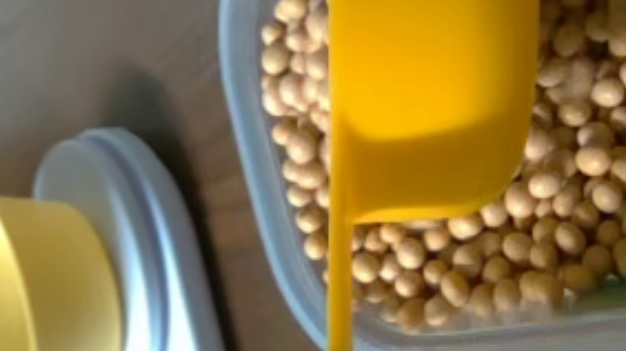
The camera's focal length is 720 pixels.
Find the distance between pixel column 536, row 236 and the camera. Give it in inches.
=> Depth: 5.6 inches.
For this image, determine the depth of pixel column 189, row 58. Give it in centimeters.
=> Maybe 34.0 centimeters.
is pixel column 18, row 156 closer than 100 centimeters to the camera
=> Yes
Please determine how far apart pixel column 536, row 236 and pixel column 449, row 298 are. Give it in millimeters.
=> Close to 21 millimeters.
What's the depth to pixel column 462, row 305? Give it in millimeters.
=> Maybe 145 millimeters.
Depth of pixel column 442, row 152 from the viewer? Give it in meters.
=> Somewhere near 0.104 meters.
